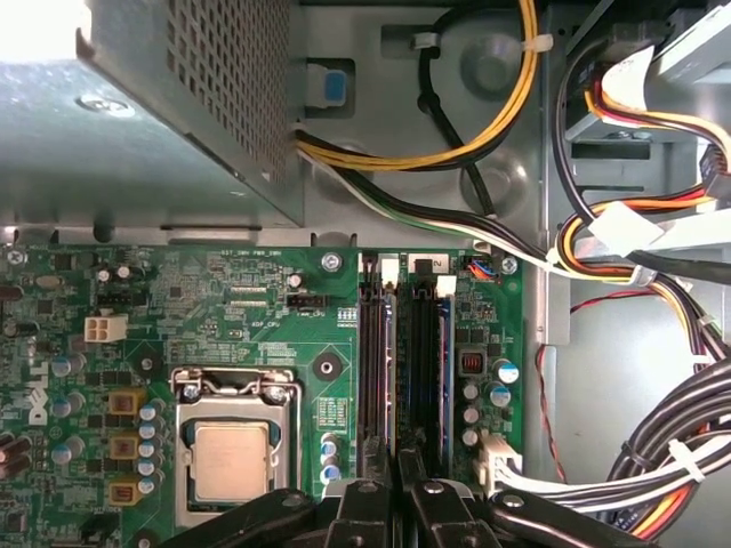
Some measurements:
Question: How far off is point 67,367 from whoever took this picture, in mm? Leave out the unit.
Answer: 179

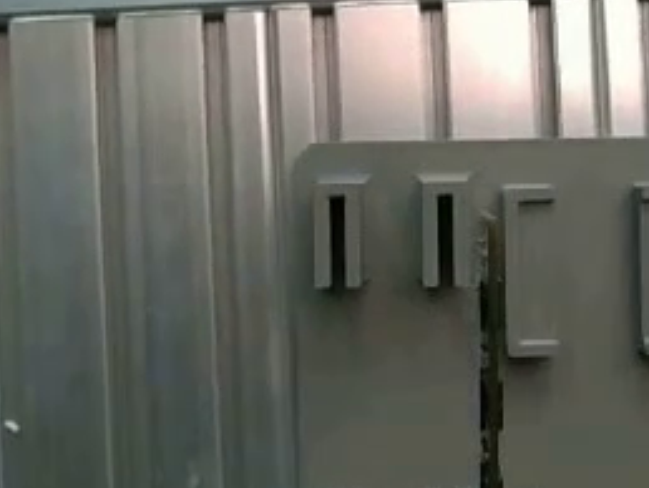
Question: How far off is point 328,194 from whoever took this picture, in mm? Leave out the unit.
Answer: 332

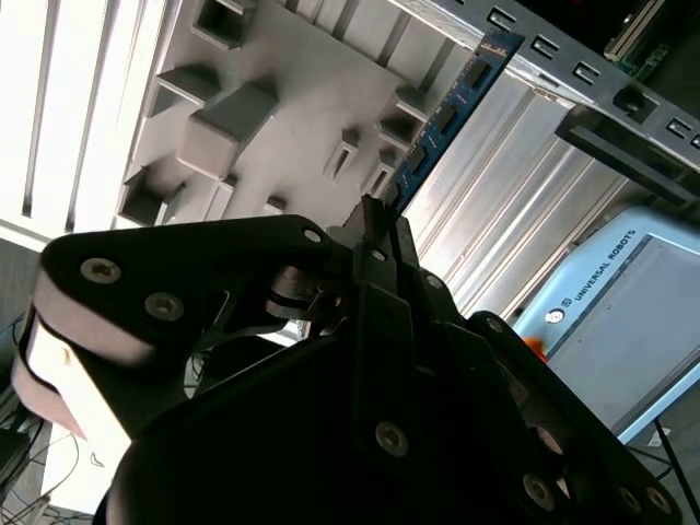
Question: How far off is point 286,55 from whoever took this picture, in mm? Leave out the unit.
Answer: 330

